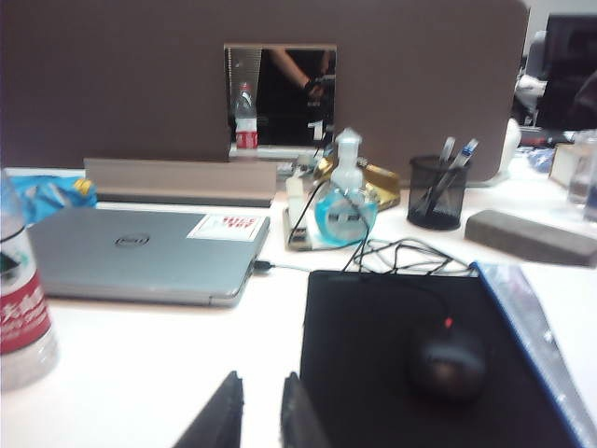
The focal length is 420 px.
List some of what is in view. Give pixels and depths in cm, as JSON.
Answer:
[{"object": "bottle", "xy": [19, 299], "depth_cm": 31.8}, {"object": "blue pump dispenser", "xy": [345, 200], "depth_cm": 57.1}, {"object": "pen holder", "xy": [437, 191], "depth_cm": 63.8}, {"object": "black mouse", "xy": [448, 358], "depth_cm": 32.9}]

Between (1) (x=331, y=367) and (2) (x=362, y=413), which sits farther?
(1) (x=331, y=367)

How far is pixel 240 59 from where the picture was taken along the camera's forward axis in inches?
29.76

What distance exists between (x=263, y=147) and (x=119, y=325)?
0.479m

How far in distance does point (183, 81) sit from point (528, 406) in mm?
721

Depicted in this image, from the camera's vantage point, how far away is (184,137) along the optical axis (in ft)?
2.690

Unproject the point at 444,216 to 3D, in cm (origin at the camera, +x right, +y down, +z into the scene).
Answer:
(21.7, -1.0, 65.4)

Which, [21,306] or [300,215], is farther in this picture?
[300,215]

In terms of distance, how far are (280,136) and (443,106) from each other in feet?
0.990

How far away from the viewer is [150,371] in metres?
0.359

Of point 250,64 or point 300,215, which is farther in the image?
point 250,64

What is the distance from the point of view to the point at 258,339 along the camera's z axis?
1.311ft

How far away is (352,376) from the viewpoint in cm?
35.0

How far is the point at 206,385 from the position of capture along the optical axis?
345 mm

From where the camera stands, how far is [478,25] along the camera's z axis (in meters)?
0.709

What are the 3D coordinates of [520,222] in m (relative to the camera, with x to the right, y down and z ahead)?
(0.300, 0.000, 0.589)

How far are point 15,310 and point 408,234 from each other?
49.2 centimetres

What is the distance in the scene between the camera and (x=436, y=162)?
0.658 metres
